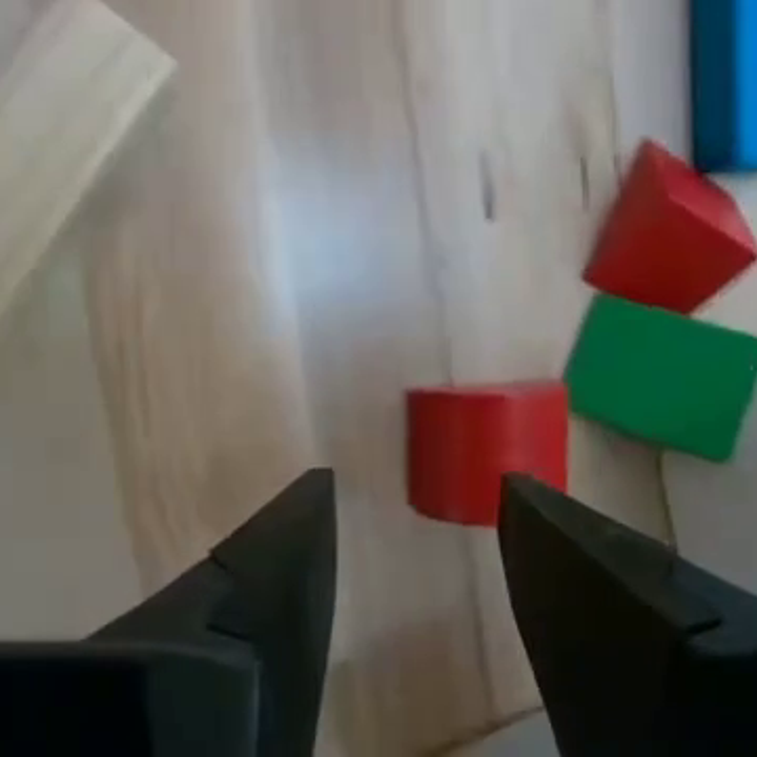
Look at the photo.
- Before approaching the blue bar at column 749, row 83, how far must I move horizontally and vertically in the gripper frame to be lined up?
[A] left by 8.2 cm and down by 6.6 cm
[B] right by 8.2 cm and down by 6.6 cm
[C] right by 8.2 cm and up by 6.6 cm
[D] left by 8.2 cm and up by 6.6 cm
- C
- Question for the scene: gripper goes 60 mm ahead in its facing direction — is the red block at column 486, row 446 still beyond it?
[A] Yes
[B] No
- B
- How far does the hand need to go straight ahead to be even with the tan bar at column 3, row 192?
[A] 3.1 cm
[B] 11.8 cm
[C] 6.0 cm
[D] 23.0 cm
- A
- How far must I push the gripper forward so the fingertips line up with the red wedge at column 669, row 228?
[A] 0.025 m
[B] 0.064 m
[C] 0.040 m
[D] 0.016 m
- B
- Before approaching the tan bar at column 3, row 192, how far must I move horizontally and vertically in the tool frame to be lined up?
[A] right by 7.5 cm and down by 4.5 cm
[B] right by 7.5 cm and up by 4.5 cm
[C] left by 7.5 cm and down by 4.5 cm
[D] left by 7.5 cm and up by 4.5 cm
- D
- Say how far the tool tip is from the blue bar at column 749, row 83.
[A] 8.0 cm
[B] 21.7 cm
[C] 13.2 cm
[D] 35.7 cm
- C
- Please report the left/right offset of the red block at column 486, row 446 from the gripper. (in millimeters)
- right by 17 mm
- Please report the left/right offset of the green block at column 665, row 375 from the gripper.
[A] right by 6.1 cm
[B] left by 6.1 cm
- A
